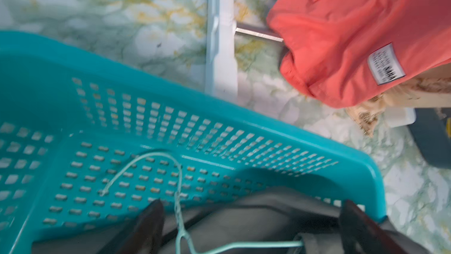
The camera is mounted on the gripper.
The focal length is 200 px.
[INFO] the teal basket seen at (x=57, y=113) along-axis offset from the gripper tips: 82 mm
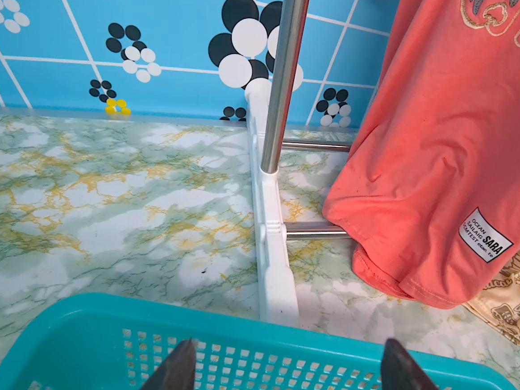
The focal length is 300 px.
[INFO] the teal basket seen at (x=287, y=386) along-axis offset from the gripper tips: 83 mm
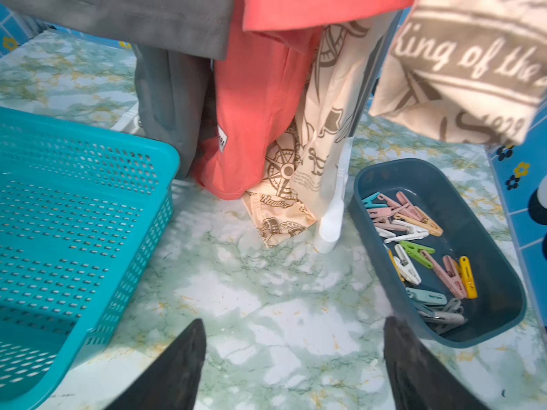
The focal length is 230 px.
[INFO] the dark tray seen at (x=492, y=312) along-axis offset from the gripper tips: 146 mm
